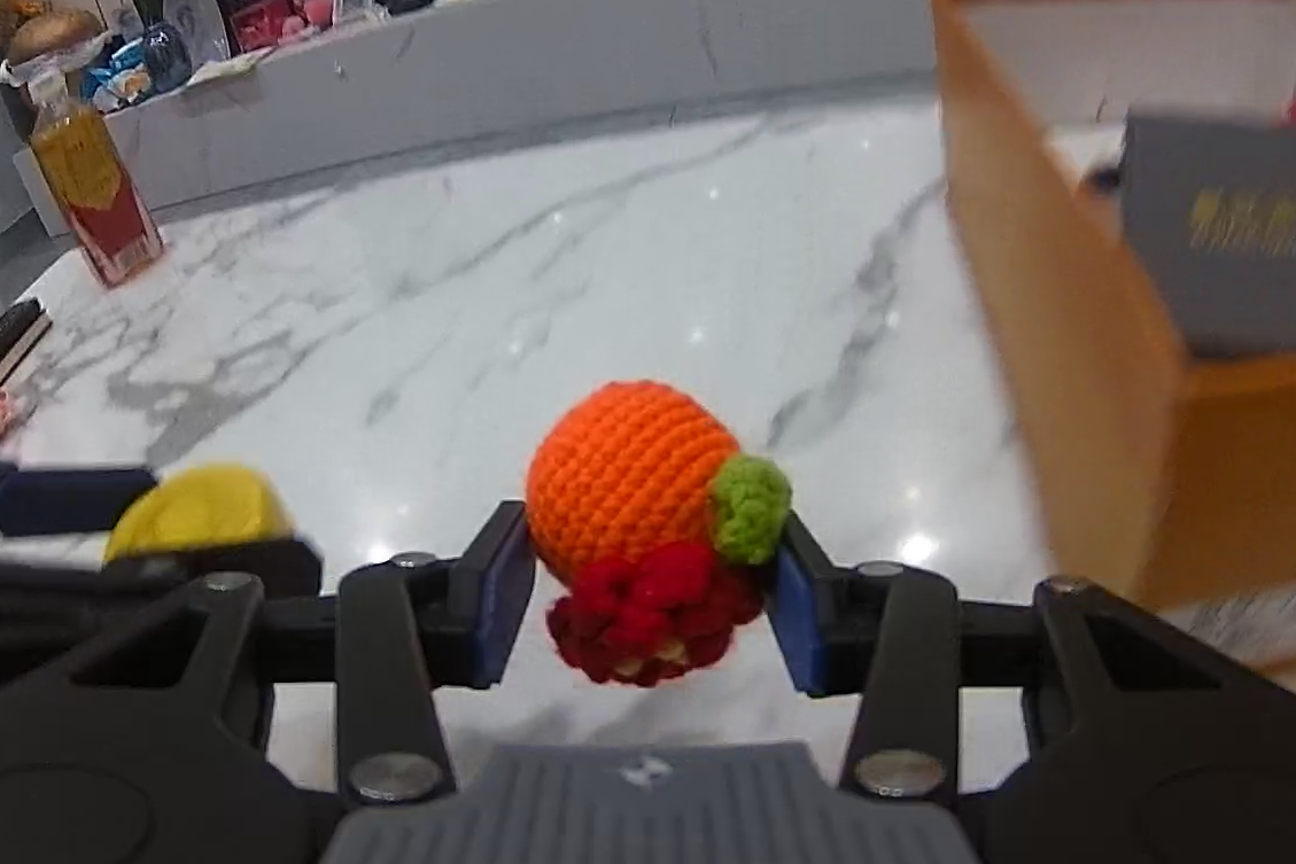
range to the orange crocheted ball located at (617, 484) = 13.1cm
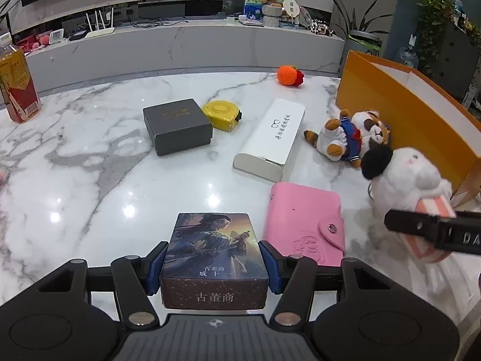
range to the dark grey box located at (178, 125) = 29.1cm
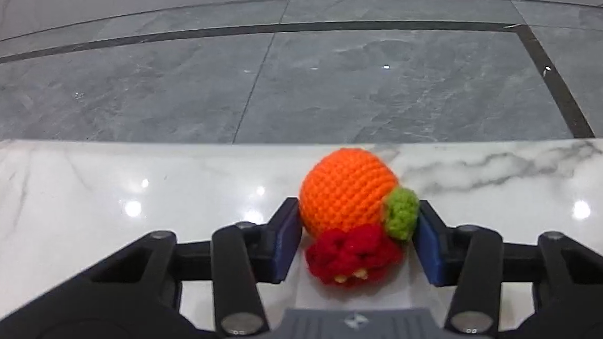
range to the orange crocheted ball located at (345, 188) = 12.8cm
